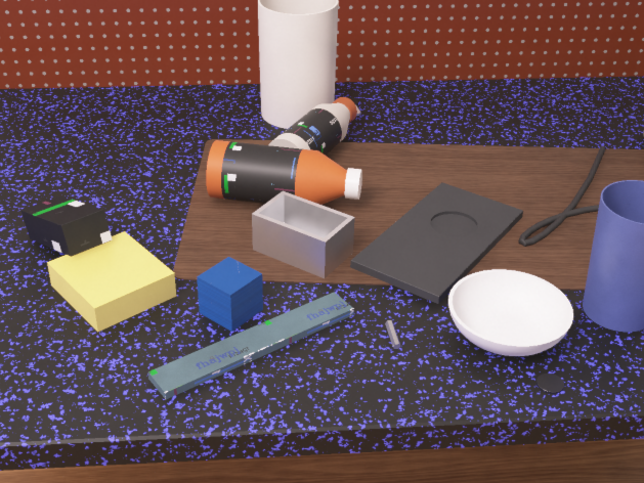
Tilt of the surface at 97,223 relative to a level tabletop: 72 deg
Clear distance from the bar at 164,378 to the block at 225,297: 1 cm
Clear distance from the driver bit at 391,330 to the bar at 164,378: 3 cm
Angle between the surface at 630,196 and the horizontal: 88 deg
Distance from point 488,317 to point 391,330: 9 cm
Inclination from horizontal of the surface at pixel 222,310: 90 deg
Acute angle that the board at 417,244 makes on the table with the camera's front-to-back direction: 34 deg
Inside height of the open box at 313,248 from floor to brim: 4 cm
